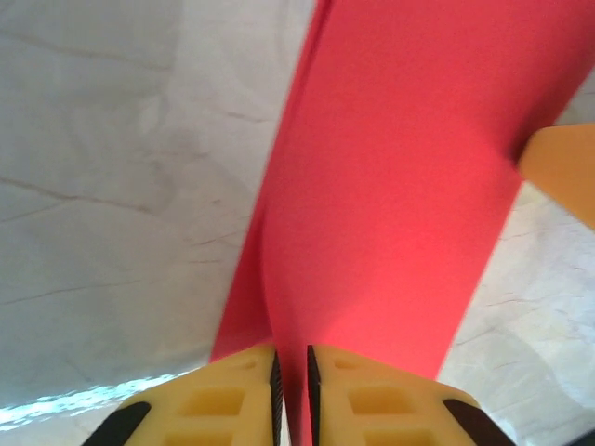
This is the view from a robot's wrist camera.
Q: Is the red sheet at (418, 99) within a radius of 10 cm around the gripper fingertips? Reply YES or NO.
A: YES.
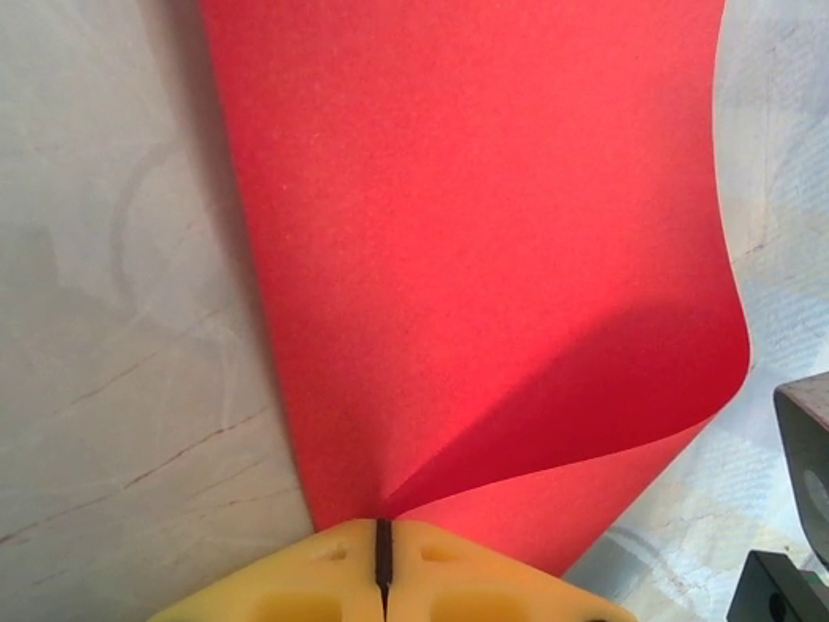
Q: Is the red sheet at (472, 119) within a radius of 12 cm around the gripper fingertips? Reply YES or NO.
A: YES.
